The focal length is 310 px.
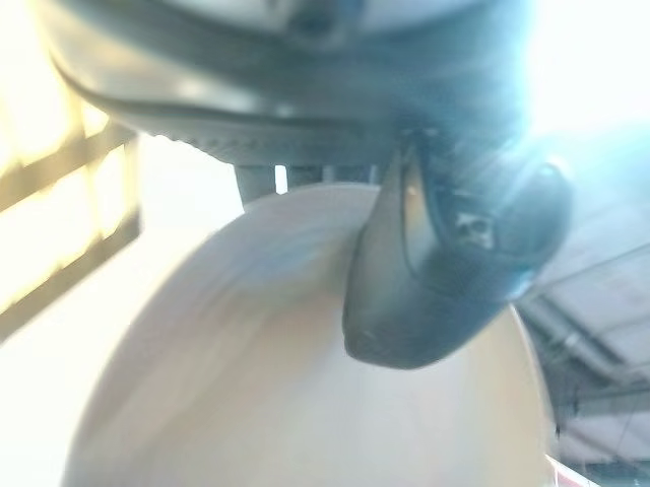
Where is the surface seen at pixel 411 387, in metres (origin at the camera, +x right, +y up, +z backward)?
(0.028, -0.050, -0.118)

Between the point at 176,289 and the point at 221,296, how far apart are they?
0.010m

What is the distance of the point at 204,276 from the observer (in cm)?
6.7

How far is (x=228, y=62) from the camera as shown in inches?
4.07

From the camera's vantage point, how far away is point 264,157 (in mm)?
123

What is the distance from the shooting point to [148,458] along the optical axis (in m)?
0.077

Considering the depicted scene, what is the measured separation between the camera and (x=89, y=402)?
2.39 inches

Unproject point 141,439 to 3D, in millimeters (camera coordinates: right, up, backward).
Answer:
(-46, -43, -74)

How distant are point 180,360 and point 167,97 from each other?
0.088 meters

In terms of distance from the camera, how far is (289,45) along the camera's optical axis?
0.103 m

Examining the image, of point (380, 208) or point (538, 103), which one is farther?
point (538, 103)

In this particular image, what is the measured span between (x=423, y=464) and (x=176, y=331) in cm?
9.9

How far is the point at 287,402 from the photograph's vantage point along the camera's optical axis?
0.327 feet

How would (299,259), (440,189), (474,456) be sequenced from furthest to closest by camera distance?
(474,456) → (299,259) → (440,189)

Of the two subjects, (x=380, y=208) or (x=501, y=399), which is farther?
(x=501, y=399)

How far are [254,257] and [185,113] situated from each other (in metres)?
0.072

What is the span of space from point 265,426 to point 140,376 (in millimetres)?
43

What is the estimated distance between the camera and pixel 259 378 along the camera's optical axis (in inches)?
3.77

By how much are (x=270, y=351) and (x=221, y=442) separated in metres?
0.028

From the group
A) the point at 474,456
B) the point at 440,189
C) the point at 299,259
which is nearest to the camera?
the point at 440,189

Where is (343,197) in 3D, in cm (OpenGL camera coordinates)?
(0.2, 1.6, -8.2)

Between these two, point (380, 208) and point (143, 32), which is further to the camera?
point (143, 32)

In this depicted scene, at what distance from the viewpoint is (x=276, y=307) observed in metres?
0.089
